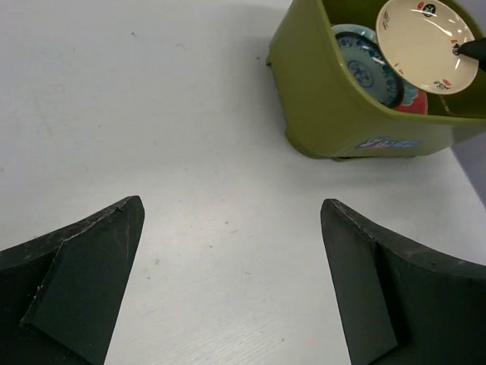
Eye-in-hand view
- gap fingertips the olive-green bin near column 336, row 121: 31.4 cm
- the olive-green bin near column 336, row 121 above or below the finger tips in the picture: above
